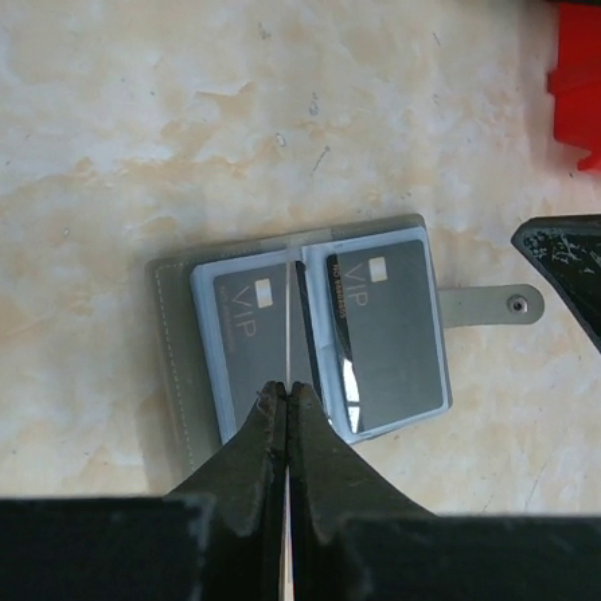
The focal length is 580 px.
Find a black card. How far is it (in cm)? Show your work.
Location: (387, 366)
Opposite edges: (374, 248), (395, 421)
Size in pixels = √((395 - 374)² + (421 - 248)²) = 174 px
Actual size ≈ 8.5 cm
Depth = focal length · actual size / size in pixels = 580 · 8.5 / 174 = 28.3 cm
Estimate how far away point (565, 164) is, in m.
0.366
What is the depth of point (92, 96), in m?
0.217
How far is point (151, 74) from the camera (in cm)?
22.8
